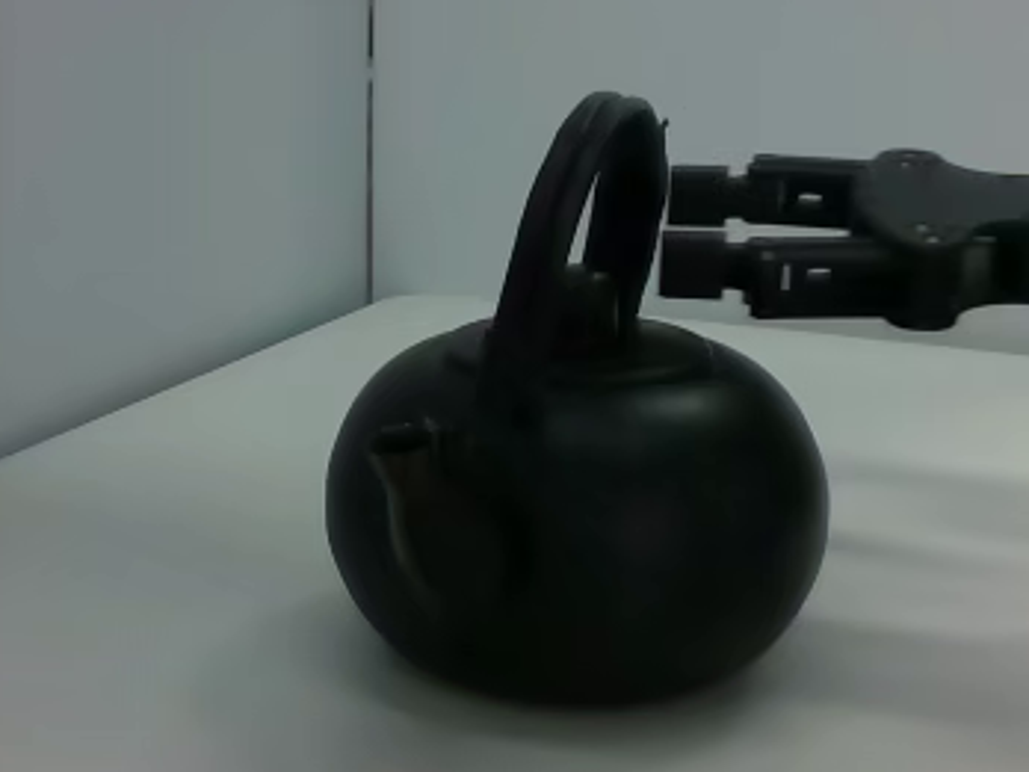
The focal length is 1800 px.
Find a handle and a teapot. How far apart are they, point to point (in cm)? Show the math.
Handle: at (613, 146), depth ≈ 46.5 cm
Teapot: at (578, 489), depth ≈ 43.5 cm
Offset across the image ≈ 8.8 cm
Depth offset = 46.5 - 43.5 = 3.0 cm
Straight-line distance = sqrt(offset across the image^2 + depth offset^2) = sqrt(8.8^2 + 3.0^2) = 9.3 cm
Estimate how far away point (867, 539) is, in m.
0.59
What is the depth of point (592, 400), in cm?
44.7
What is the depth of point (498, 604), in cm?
43.6
